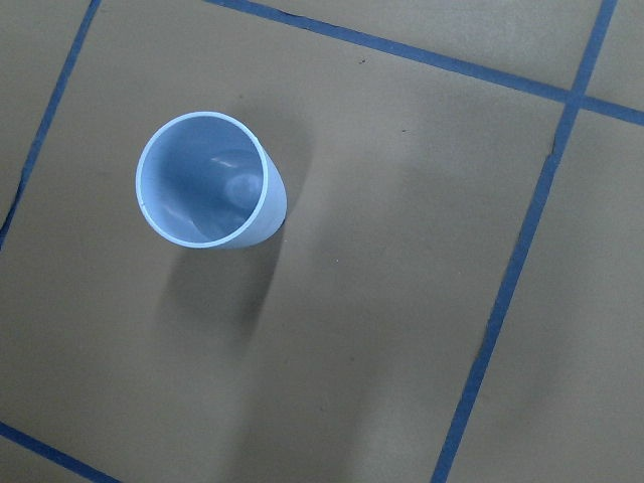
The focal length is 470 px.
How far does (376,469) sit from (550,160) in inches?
10.03

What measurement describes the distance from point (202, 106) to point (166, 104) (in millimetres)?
31

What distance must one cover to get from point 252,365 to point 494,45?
30.2 cm

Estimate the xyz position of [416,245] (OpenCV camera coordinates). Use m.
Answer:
(0.068, 0.004, 0.343)

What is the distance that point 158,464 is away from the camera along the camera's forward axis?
356 millimetres

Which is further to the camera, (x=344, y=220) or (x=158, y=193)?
(x=344, y=220)

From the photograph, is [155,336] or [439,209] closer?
[439,209]

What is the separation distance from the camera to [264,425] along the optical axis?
13.66 inches

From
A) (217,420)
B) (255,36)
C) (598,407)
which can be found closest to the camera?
(598,407)

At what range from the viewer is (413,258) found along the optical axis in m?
0.342

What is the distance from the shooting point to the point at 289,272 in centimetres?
35.4

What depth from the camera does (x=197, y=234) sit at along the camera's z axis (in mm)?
307

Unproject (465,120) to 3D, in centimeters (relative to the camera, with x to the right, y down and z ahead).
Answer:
(10.6, -8.9, 34.6)

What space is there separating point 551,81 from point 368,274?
195 millimetres

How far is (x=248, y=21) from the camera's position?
377 mm

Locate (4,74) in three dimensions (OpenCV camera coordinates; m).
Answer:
(-0.279, -0.144, 0.405)

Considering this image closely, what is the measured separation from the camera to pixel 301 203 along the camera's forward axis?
357 millimetres

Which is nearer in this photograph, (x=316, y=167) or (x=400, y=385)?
(x=400, y=385)

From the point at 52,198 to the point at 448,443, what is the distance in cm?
36.5

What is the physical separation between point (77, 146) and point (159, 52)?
104 mm

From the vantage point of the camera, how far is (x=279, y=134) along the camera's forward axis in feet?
1.197

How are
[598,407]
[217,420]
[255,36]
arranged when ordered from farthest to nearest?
[255,36] > [217,420] > [598,407]

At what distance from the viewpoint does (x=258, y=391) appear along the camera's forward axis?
1.148ft
